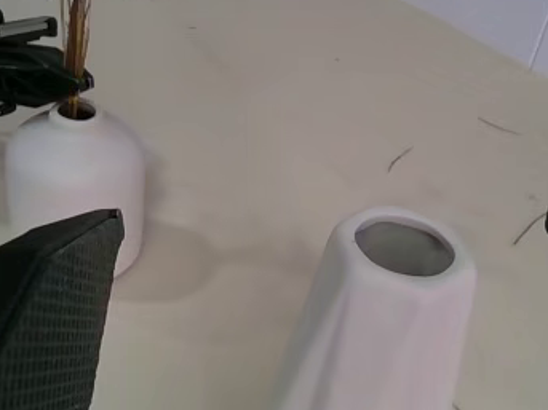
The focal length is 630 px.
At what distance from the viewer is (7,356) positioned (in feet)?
0.211

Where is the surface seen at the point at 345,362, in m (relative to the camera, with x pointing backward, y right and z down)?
(-0.219, 0.025, 0.054)

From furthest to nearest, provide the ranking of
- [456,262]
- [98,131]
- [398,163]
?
[398,163] → [98,131] → [456,262]

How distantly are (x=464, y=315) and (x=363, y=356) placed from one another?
37mm

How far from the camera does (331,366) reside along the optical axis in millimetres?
223

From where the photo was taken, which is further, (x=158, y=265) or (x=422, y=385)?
(x=158, y=265)

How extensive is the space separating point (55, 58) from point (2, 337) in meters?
0.299

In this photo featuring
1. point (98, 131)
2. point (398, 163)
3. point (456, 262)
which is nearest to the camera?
point (456, 262)

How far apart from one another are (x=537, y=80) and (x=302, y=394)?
0.657 m

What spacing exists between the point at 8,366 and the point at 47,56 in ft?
0.987

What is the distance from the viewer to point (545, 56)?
0.797m

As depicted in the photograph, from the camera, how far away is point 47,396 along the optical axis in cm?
7.3

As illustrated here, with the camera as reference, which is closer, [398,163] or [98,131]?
[98,131]

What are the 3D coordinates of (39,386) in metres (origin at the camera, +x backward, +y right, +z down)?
(-0.071, -0.026, 0.020)

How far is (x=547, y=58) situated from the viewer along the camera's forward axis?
795mm

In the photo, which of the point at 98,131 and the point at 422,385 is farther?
the point at 98,131

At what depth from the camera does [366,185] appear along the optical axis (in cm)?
51.7

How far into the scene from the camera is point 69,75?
32.5 cm

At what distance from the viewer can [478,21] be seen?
0.871 metres

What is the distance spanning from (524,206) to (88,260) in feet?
1.617

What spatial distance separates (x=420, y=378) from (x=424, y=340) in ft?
0.050

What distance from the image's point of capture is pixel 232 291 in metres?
0.401

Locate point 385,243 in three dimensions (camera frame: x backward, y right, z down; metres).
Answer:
(-0.221, 0.039, 0.013)
